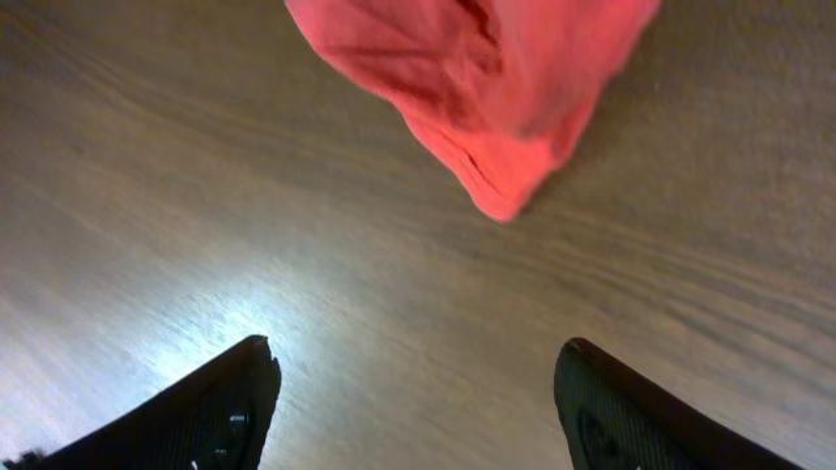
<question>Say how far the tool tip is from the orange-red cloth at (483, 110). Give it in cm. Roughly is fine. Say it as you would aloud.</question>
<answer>fourteen centimetres</answer>
